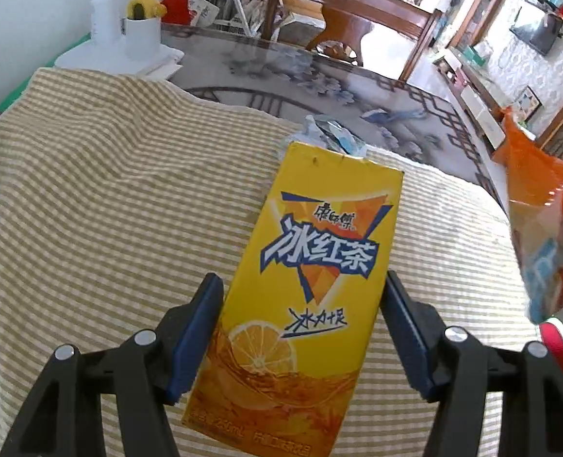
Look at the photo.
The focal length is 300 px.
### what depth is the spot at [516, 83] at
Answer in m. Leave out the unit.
2.129

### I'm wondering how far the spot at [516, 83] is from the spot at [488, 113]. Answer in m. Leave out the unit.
0.683

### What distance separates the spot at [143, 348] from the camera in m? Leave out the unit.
0.074

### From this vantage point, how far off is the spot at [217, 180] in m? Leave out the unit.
0.321

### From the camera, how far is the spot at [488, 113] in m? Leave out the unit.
2.141

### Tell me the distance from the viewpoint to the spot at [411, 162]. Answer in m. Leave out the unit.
0.424

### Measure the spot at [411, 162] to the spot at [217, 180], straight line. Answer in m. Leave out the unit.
0.294

